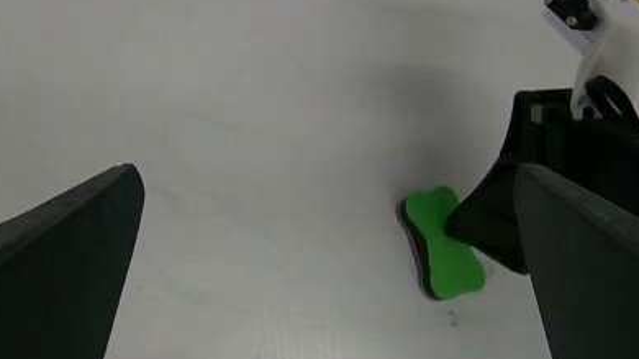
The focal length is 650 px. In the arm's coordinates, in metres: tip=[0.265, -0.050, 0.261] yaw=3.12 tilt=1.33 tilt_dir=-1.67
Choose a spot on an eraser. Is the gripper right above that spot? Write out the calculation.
Eraser: pixel (441, 246)
Spot straight below the gripper: (201, 311)
Error right in the image ≈ 0.150 m
Error up in the image ≈ 0.044 m
Image right, in the arm's axes = (cos(yaw), sin(yaw)) = (cos(3.12), sin(3.12)) = (-1.000, 0.022)
Image up, in the arm's axes = (-sin(yaw), cos(yaw)) = (-0.022, -1.000)
Move = error right · image right + error up · image up = 0.150 · (-1.000, 0.022) + 0.044 · (-0.022, -1.000) = (-0.151, -0.041) m
New position = tip + move = (0.265, -0.050) + (-0.151, -0.041) = (0.114, -0.091) m
Length of the move = √((-0.151)² + (-0.041)²) = 0.156 m
Lined up (within 0.02 m)? 0.156 ≥ 0.02, so no
